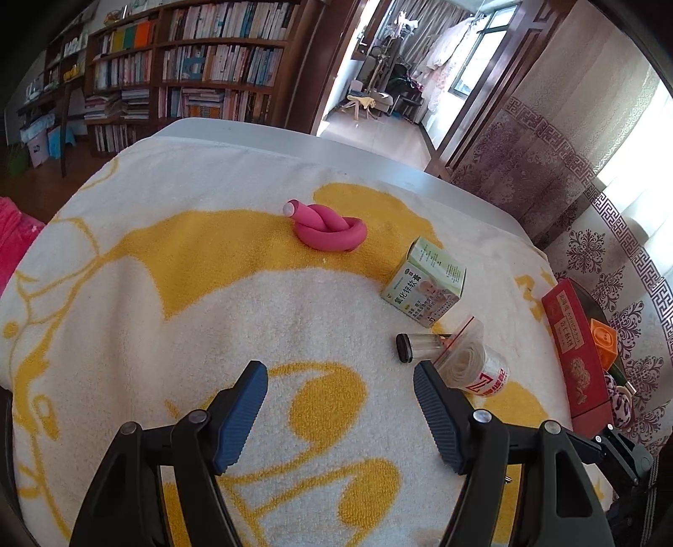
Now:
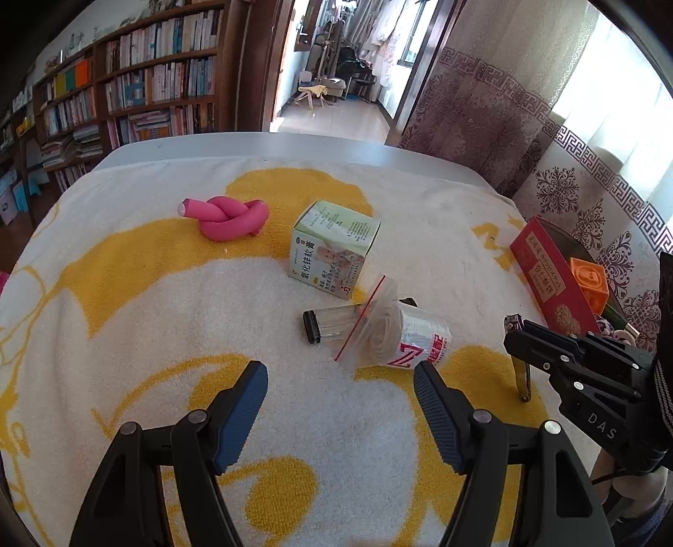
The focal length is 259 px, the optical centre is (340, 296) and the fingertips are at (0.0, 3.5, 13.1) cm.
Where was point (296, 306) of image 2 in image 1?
[388, 327]
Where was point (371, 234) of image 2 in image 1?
[461, 278]
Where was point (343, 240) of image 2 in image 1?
[443, 280]
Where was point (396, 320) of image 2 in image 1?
[479, 354]
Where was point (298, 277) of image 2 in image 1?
[391, 300]
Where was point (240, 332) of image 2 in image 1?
[342, 343]
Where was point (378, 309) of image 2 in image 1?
[464, 343]
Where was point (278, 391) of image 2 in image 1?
[375, 401]
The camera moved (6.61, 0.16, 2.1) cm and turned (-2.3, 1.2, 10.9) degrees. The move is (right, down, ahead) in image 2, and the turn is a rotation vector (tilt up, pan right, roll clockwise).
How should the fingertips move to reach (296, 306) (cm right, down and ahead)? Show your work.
In image 1: (388, 327)
Lens distortion: small
Corrected for the turn = (388, 327) rotated by (2.3, -1.2, -10.9) degrees = (386, 307)
Disparity in x = 386 - 296 = 90 px
Pixels from centre = 386 - 340 = 46 px
Depth = (focal length * move right - pixels from centre * move ahead) / disparity = (259 * 6.61 - 46 * 2.1) / 90 = (1711.99 - 96.6) / 90 = 1615.39 / 90 = 17.9 cm
Right of the camera = (x - centre x) * depth / focal length = (296 - 340) * 17.9 / 259 = -3.0 cm
Down from the camera = (y - centre y) * depth / focal length = (306 - 296) * 17.9 / 259 = 0.7 cm
Offset = (right, down, depth) - fingertips = (-3.0, 0.7, 17.9) - (0.0, 3.5, 13.1) = (-3.0, -2.8, 4.8) cm
Between the fingers? no
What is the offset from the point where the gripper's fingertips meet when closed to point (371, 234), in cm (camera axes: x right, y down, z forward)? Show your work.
In image 1: (461, 278)
Lens distortion: too large to triangulate
Depth by eye: about 16.8 cm
Right of the camera = (x - centre x) * depth / focal length = (371 - 340) * 16.8 / 259 = 2.0 cm
Down from the camera = (y - centre y) * depth / focal length = (234 - 296) * 16.8 / 259 = -4.0 cm
Offset = (right, down, depth) - fingertips = (2.0, -4.0, 16.8) - (0.0, 3.5, 13.1) = (2.0, -7.5, 3.7) cm
Between the fingers? no
